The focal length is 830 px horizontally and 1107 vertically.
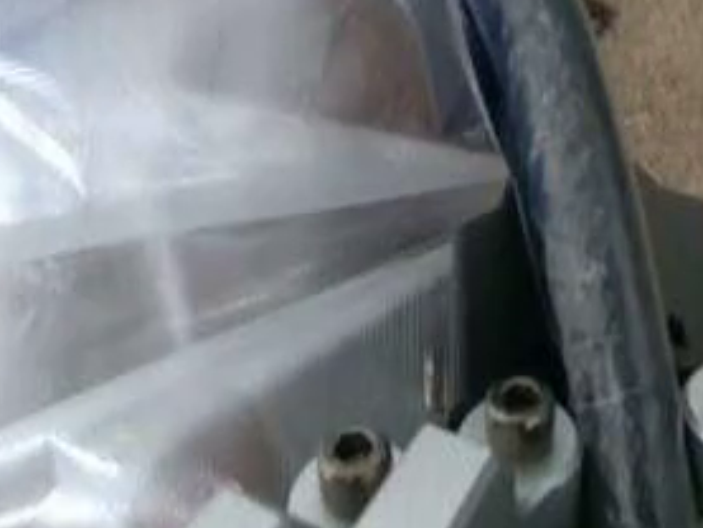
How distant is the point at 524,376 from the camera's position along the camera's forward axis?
0.09 meters

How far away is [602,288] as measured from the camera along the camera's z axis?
8.2cm

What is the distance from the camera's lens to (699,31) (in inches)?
15.91

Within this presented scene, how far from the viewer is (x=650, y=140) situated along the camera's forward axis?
1.353 feet

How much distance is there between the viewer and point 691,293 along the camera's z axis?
97 millimetres

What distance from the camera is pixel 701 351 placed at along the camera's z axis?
0.298ft

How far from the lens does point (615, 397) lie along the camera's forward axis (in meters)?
0.08

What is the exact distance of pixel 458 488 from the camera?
0.248 ft
